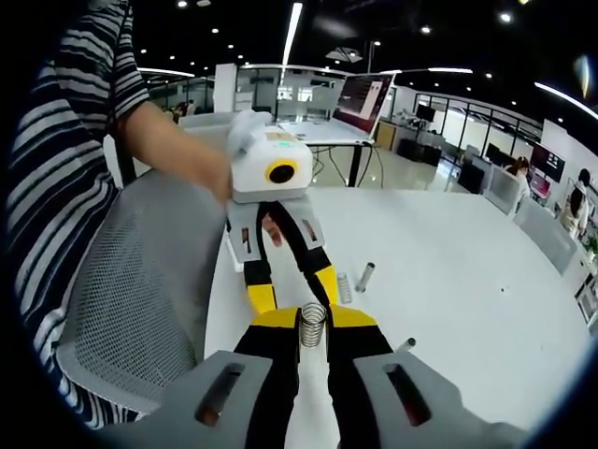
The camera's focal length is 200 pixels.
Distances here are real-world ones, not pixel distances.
Input: Please determine how far apart point column 254, row 72 and point column 302, row 136 are. Reply in plain English.
Output: 18.4 feet or so.
Input: Any idea how far point column 419, row 128 is from point column 320, row 179? Reply in plain English.
Output: Around 11.9 feet, point to point.
Input: Of point column 302, row 136 and point column 419, row 128, which lies nearer to the camera? Reply in plain English.
Output: I'd say point column 302, row 136.
Input: Please tell me the depth of point column 252, row 158 as seen from the camera. Reply in plain English.
Output: Somewhere near 0.5 feet.
Input: need distance point column 252, row 158 to point column 335, row 215
Reply in plain English.
Output: I'd say 1.1 feet.
Input: Point column 320, row 179 and point column 335, row 215: which is further from the camera? Reply in plain English.
Output: Point column 320, row 179 is further away.
Input: Can you tell how far point column 439, row 161 is from the camera? Reply in plain English.
Output: The camera is 13.9 feet from point column 439, row 161.
Input: Point column 254, row 72 is how far from the camera? Reply in plain English.
Output: Estimated at 14.1 feet.
